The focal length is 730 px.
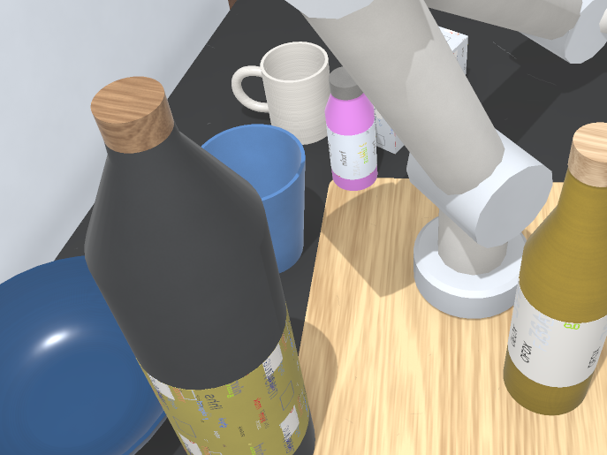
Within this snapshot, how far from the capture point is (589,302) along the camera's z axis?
1.344ft

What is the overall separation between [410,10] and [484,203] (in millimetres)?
166

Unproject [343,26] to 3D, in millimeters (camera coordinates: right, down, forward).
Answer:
(19, -94, 337)

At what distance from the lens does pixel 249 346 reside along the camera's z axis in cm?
36.8

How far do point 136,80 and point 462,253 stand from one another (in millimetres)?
315

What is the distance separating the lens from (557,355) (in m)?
0.453

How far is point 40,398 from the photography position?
56.5 centimetres

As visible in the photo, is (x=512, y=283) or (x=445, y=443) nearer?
(x=445, y=443)

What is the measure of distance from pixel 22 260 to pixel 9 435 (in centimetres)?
18.1

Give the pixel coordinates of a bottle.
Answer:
[571,277]

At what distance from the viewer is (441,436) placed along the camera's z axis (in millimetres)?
510

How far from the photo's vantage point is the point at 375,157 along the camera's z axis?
66.5cm

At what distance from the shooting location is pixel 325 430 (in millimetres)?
523

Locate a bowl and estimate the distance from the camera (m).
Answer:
(52, 380), 0.574 m

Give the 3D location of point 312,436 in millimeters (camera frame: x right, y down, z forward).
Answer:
(6, 145, 504)

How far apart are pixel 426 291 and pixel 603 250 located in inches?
7.76

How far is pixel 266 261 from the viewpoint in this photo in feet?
1.156
